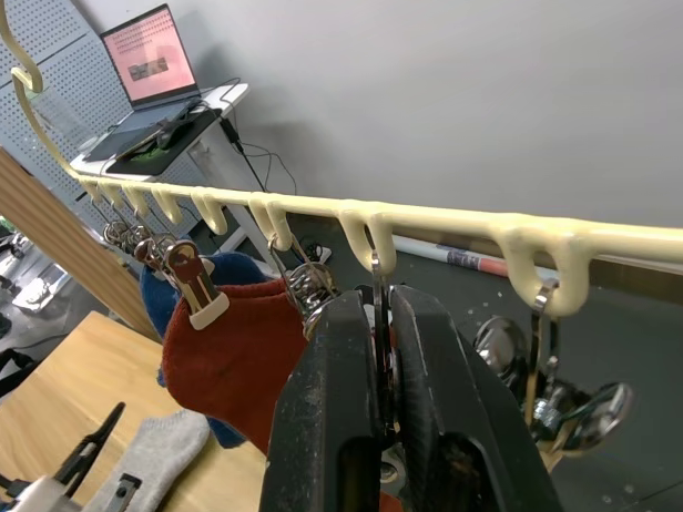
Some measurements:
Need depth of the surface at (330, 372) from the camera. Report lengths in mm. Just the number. 67
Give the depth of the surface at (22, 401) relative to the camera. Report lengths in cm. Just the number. 54.1
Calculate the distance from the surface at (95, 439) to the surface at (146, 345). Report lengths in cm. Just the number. 23.9
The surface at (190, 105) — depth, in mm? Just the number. 1209
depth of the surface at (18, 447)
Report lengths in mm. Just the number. 485
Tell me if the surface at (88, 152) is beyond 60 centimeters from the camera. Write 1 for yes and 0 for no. 1
